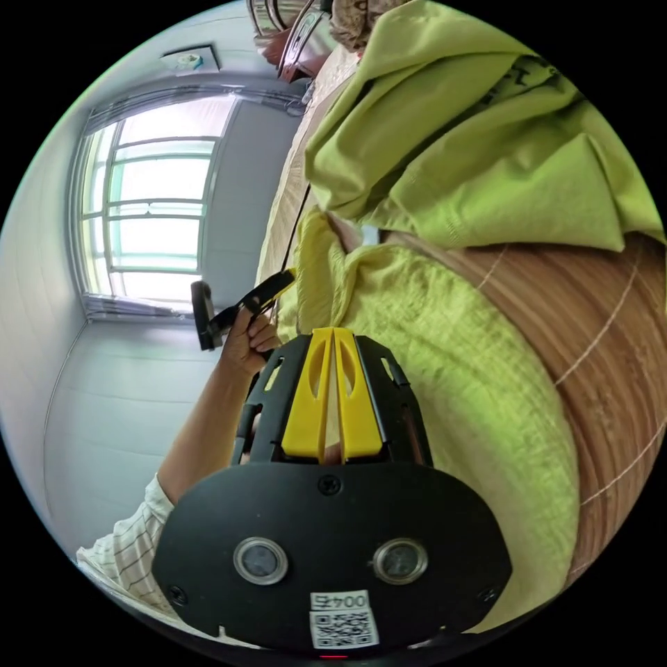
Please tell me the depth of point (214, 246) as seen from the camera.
About 2.084 m.
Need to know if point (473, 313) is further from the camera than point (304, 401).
Yes.
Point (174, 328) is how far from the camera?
About 2.488 m.
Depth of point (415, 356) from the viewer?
About 0.162 m.
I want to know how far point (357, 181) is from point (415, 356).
About 0.178 m.
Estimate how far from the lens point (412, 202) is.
About 0.130 m.
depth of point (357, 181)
About 0.155 m.
